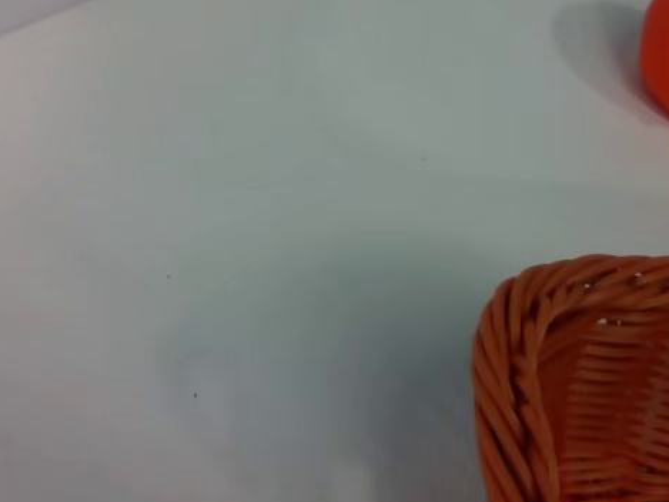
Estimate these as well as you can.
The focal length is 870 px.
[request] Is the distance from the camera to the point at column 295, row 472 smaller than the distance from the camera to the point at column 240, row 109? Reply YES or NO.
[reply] YES
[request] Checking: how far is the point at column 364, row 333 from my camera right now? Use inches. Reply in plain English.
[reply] Close to 12.4 inches.
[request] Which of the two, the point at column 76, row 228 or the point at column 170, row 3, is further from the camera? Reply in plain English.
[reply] The point at column 170, row 3 is further.
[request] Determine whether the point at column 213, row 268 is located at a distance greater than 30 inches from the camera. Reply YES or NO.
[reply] NO
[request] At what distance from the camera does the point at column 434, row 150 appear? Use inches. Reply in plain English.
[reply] 14.6 inches.
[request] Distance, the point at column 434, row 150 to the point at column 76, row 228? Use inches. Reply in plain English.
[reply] 5.9 inches or so.
